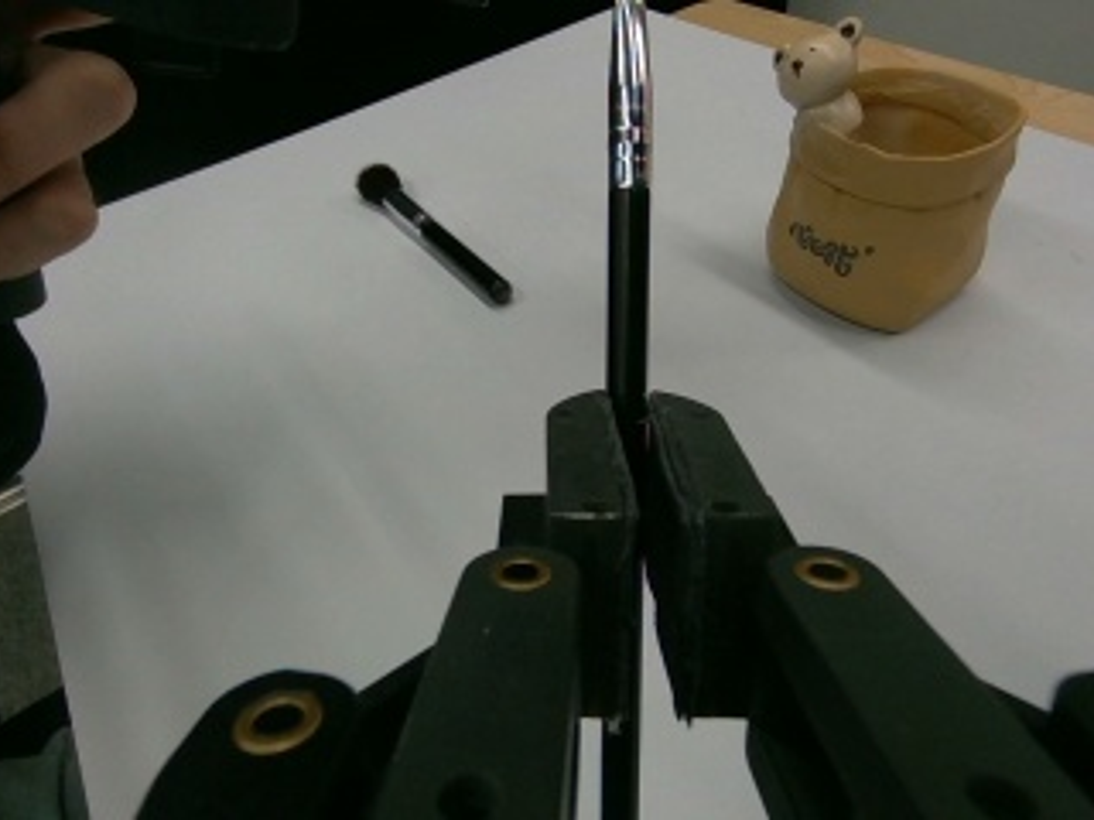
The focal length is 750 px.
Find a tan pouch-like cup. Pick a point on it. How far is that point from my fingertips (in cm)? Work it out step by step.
Where the fingertips would meet: pixel (621, 452), depth ≈ 11.2 cm
Tan pouch-like cup: pixel (894, 193), depth ≈ 25.7 cm
Ahead = object depth - fingertip depth = 25.7 - 11.2 = 14.5 cm
Right of the fingertips ≈ 10.6 cm
Down from the fingertips ≈ -8.2 cm
Distance = √(ahead² + right² + down²) = √(14.5² + 10.6² + (-8.2)²) = 19.7 cm
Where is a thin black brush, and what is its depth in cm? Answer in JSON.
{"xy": [627, 257], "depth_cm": 8.8}
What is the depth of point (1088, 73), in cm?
122.3
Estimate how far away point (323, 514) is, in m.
0.272
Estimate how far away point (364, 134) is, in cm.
49.4
